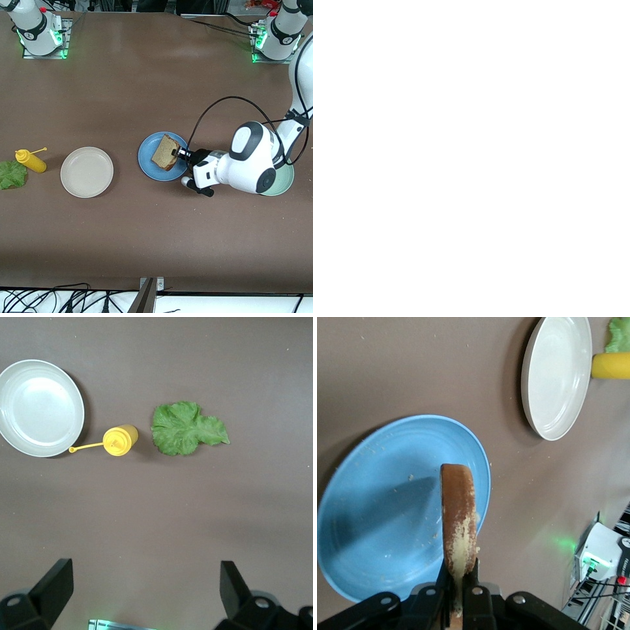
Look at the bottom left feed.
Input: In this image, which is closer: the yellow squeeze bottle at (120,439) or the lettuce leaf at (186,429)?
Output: the yellow squeeze bottle
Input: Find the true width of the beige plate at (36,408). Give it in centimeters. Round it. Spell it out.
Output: twenty centimetres
